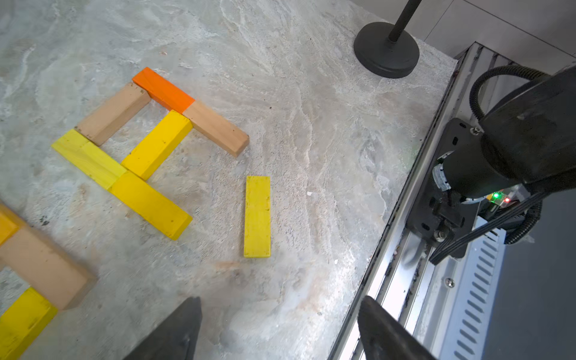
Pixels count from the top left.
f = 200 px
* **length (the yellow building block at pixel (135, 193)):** 93 millimetres
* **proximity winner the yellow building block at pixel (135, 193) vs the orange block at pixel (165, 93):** the yellow building block
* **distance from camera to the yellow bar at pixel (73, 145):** 233 millimetres
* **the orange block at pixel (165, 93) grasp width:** 31 millimetres
